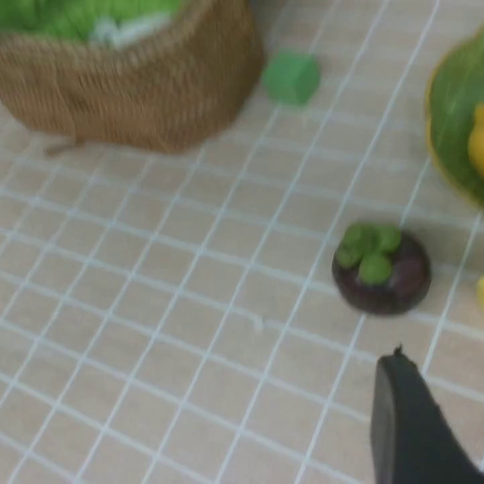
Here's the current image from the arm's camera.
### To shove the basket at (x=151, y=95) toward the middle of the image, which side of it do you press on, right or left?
Left

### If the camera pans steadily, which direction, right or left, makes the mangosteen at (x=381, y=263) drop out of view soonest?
Left

